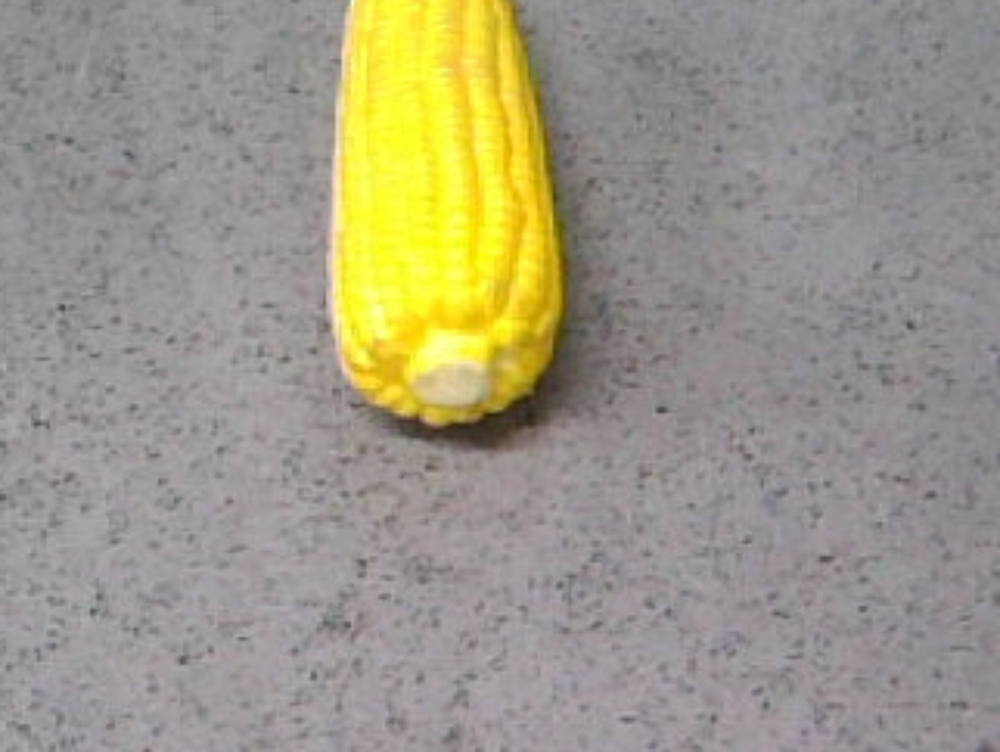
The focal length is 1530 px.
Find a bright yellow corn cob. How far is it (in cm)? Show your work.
Location: (448, 240)
Edge pixels: (336, 163), (545, 163)
Apparent size = 545 − 336 = 209 px
Actual size ≈ 4.8 cm
Depth = focal length × actual size ÷ apparent size = 1530 × 4.8 ÷ 209 = 35.1 cm
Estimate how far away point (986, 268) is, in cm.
38.4
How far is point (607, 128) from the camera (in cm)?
41.8
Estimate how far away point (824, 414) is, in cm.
35.3
